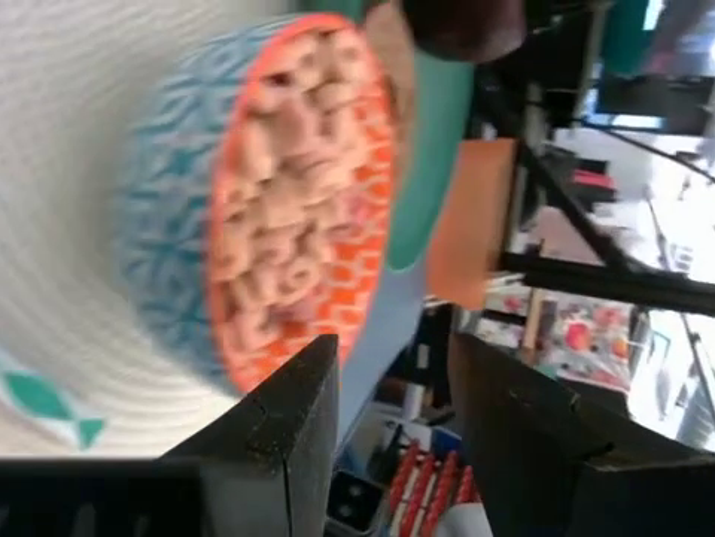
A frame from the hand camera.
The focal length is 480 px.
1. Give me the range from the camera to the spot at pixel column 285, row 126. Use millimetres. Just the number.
138
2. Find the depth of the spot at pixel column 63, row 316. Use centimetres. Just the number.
14.6
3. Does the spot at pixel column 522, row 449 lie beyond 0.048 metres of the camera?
Yep
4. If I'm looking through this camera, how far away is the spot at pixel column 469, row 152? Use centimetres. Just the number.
56.1
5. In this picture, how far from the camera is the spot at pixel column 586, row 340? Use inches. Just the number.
113.9
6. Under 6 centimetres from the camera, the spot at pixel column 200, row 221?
Nope
